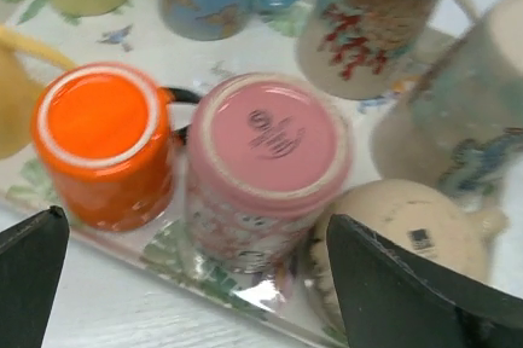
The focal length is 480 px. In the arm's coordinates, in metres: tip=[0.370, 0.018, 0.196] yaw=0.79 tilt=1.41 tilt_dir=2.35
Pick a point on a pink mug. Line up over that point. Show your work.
Pink mug: pixel (269, 144)
Spot straight below the gripper: (187, 337)
Offset right in the picture ≈ 0.038 m
Offset up in the picture ≈ 0.070 m
Picture right, in the arm's axes = (cos(yaw), sin(yaw)) = (cos(0.79), sin(0.79)) = (0.704, 0.710)
Picture up, in the arm's axes = (-sin(yaw), cos(yaw)) = (-0.710, 0.704)
Move = offset right × picture right + offset up × picture up = 0.038 × (0.704, 0.710) + 0.070 × (-0.710, 0.704) = (-0.023, 0.076) m
Target = tip + move = (0.370, 0.018) + (-0.023, 0.076) = (0.347, 0.094) m
Length of the move = √((-0.023)² + 0.076²) = 0.079 m
Lined up to begin with (within 0.02 m)? 0.079 ≥ 0.02, so no
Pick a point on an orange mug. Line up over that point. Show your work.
Orange mug: pixel (106, 141)
Spot straight below the gripper: (187, 337)
Offset right in the picture ≈ -0.051 m
Offset up in the picture ≈ 0.088 m
Picture right, in the arm's axes = (cos(yaw), sin(yaw)) = (cos(0.79), sin(0.79)) = (0.704, 0.710)
Picture up, in the arm's axes = (-sin(yaw), cos(yaw)) = (-0.710, 0.704)
Move = offset right × picture right + offset up × picture up = -0.051 × (0.704, 0.710) + 0.088 × (-0.710, 0.704) = (-0.098, 0.026) m
Target = tip + move = (0.370, 0.018) + (-0.098, 0.026) = (0.272, 0.044) m
Length of the move = √((-0.098)² + 0.026²) = 0.101 m
Lined up to begin with (within 0.02 m)? 0.101 ≥ 0.02, so no
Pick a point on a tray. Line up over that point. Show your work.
Tray: pixel (131, 35)
Spot straight below the gripper: (187, 337)
Offset right in the picture ≈ -0.058 m
Offset up in the picture ≈ 0.249 m
Picture right, in the arm's axes = (cos(yaw), sin(yaw)) = (cos(0.79), sin(0.79)) = (0.704, 0.710)
Picture up, in the arm's axes = (-sin(yaw), cos(yaw)) = (-0.710, 0.704)
Move = offset right × picture right + offset up × picture up = -0.058 × (0.704, 0.710) + 0.249 × (-0.710, 0.704) = (-0.218, 0.134) m
Target = tip + move = (0.370, 0.018) + (-0.218, 0.134) = (0.152, 0.152) m
Length of the move = √((-0.218)² + 0.134²) = 0.256 m
Lined up to begin with (within 0.02 m)? 0.256 ≥ 0.02, so no
